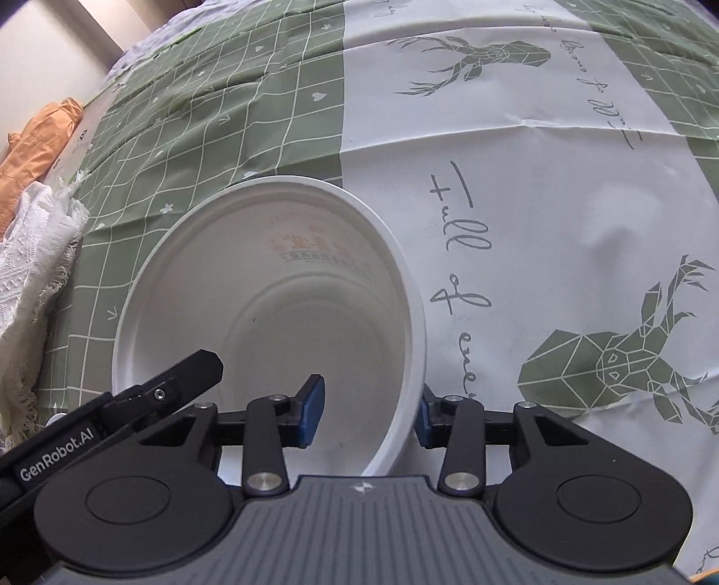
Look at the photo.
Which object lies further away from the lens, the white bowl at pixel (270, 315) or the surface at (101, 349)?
surface at (101, 349)
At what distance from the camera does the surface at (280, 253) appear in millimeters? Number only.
163
